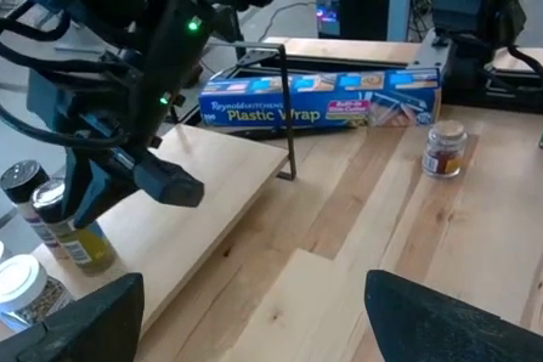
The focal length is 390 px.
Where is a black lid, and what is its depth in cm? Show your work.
Position in the image: (23, 176)
Edges: (7, 195), (39, 164)
Size in the image = √((39 − 7)² + (195 − 164)²) = 45 px
True size ≈ 4.3 cm
Depth = focal length × true size ÷ size in the image = 390 × 4.3 ÷ 45 = 37.3 cm
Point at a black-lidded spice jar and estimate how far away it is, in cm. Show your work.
Position in the image: (85, 243)
Edges: (41, 186), (106, 268)
Size in the image = √((106 − 41)² + (268 − 186)²) = 105 px
True size ≈ 10.9 cm
Depth = focal length × true size ÷ size in the image = 390 × 10.9 ÷ 105 = 40.5 cm
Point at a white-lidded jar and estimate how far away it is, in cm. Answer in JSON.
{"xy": [26, 293], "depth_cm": 28.8}
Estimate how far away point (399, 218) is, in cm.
44.3
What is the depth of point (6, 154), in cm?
244.9
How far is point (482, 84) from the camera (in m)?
0.533
